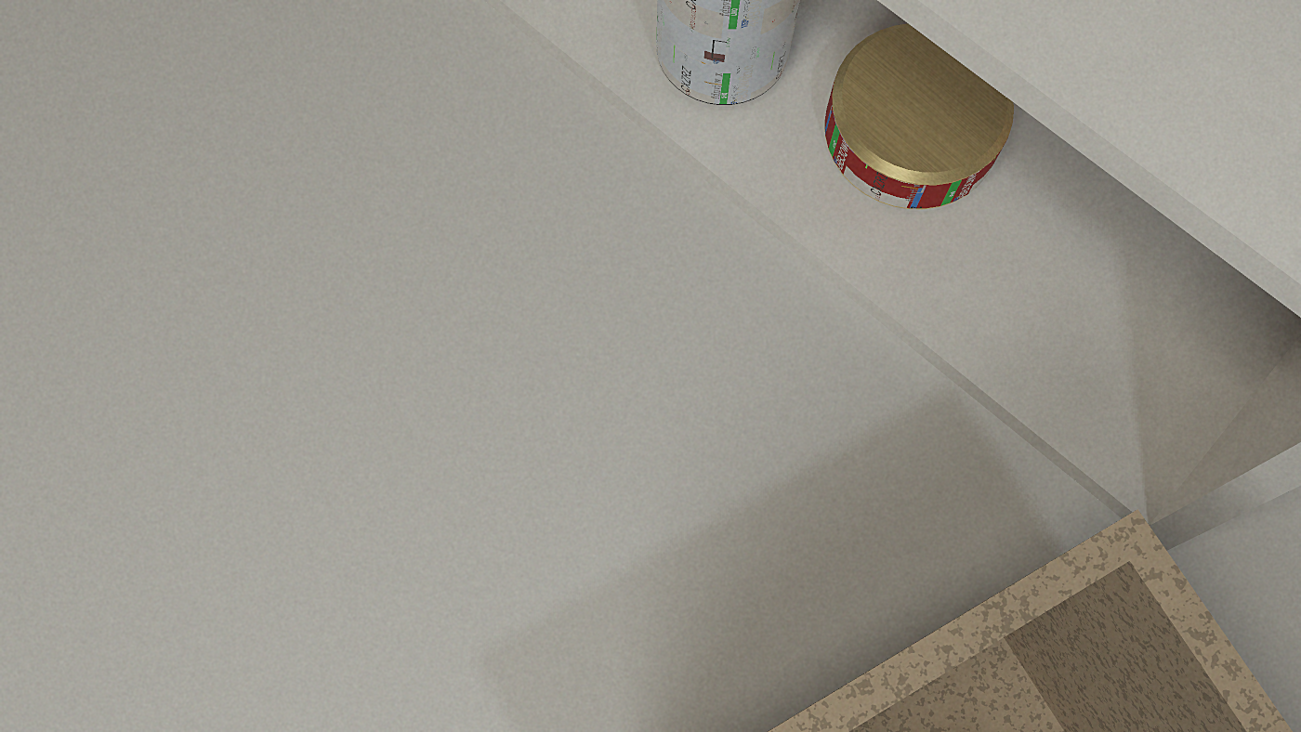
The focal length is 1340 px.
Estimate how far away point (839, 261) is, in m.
0.632
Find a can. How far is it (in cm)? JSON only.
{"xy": [913, 121], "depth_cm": 61.7}
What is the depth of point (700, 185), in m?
0.660
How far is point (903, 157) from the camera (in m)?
0.611
